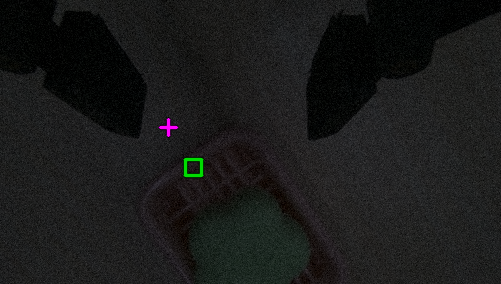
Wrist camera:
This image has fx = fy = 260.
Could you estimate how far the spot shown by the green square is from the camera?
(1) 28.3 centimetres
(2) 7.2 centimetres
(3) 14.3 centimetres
3
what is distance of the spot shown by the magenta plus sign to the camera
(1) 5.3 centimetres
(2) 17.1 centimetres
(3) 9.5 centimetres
2
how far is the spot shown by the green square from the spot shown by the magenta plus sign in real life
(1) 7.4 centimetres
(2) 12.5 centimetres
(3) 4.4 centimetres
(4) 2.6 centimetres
3
